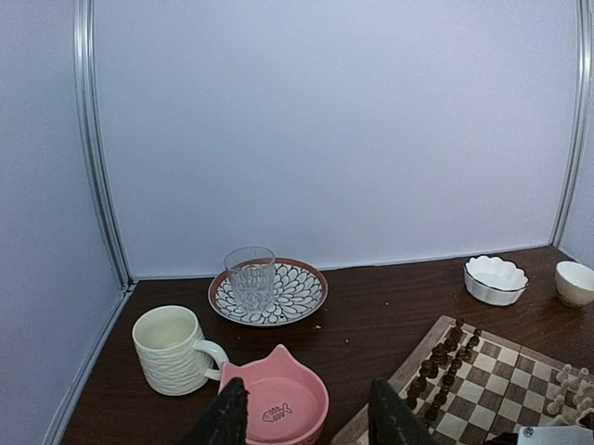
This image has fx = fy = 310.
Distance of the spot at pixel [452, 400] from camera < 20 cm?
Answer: no
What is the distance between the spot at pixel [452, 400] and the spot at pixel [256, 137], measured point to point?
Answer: Best guess: 53.2 cm.
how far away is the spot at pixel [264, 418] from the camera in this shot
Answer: Close to 32.1 cm.
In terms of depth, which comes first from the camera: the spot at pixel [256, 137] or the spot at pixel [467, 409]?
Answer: The spot at pixel [467, 409] sits closer.
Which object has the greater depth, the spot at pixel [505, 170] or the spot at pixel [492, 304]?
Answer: The spot at pixel [505, 170] is more distant.
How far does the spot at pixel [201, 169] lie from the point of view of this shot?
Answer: Somewhere near 57.4 cm.
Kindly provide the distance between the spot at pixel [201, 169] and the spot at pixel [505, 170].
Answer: About 70.0 cm, straight-line.
